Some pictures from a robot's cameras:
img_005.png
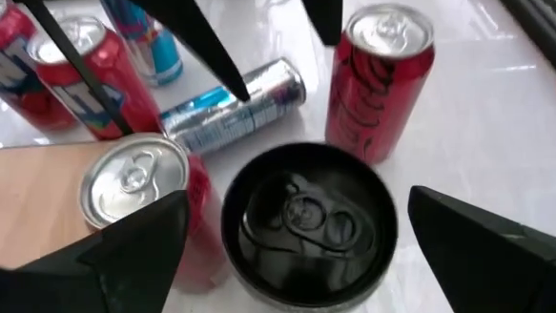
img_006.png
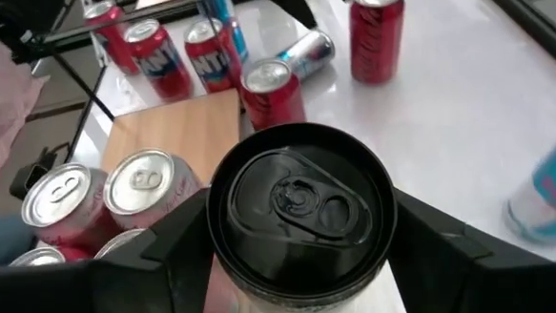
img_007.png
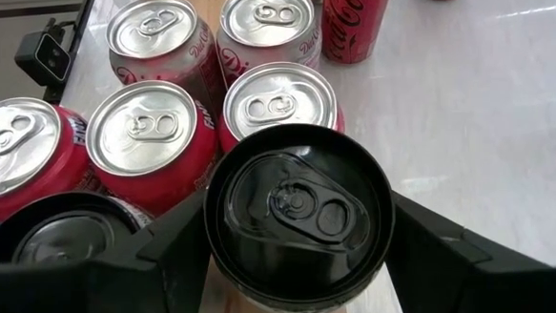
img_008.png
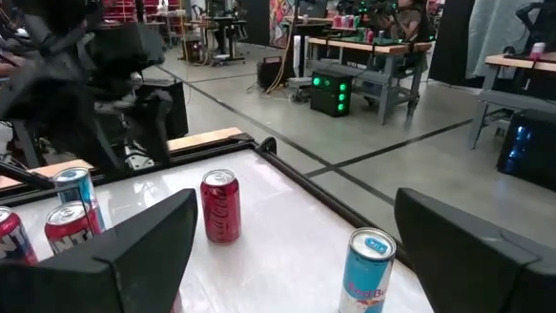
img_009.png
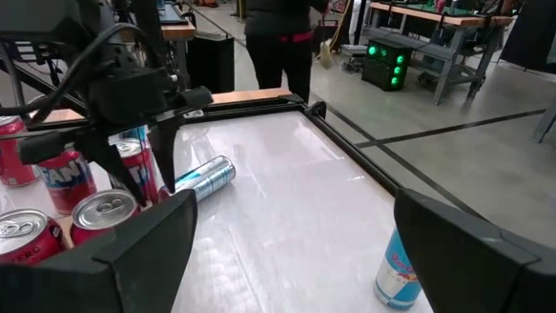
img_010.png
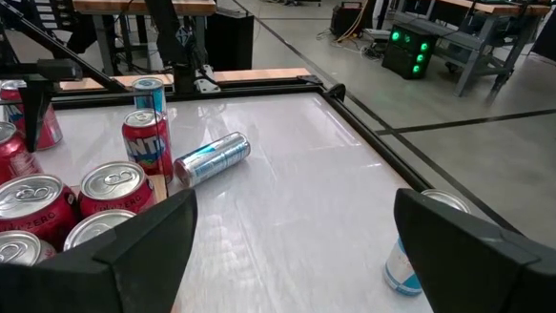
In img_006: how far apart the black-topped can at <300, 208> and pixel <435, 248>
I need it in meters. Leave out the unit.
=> 0.04
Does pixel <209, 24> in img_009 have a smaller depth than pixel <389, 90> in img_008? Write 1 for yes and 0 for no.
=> 0
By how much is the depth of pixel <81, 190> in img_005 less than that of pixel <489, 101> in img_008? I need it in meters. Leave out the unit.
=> 2.85
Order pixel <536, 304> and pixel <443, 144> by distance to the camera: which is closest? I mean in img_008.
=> pixel <536, 304>
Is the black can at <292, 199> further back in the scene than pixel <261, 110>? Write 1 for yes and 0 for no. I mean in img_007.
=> 0
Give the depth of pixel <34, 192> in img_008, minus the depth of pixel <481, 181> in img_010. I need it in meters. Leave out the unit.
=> -1.47
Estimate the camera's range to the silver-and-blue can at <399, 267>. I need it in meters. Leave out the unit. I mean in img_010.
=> 0.39
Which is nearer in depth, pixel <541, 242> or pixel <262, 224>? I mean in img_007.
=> pixel <262, 224>
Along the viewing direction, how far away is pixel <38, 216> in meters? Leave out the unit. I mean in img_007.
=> 0.12
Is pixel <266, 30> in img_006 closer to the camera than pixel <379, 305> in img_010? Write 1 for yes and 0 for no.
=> 0
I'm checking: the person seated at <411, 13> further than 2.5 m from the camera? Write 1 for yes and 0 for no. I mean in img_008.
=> 1
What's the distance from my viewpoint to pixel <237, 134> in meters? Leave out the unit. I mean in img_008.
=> 0.99
